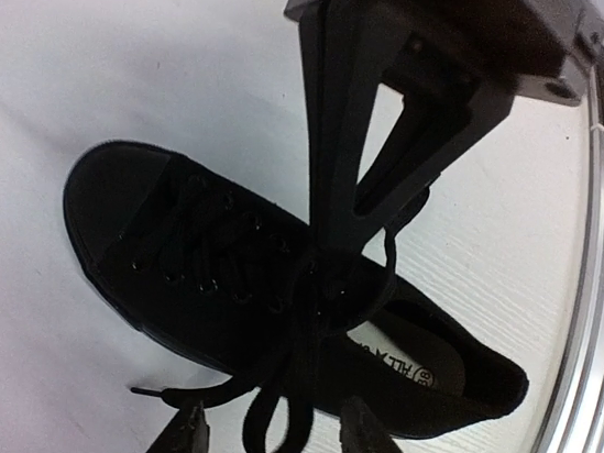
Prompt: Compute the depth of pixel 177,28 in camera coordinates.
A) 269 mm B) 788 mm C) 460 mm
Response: A) 269 mm

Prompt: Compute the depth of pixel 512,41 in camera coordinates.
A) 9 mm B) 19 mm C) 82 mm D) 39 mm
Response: C) 82 mm

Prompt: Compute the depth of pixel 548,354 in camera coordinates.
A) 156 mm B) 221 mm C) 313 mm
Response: B) 221 mm

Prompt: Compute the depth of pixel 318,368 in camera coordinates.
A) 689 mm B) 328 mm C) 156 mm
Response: C) 156 mm

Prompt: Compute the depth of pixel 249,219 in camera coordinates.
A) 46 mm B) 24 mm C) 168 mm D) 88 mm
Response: C) 168 mm

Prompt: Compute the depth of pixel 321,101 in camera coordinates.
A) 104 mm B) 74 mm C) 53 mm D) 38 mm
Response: A) 104 mm

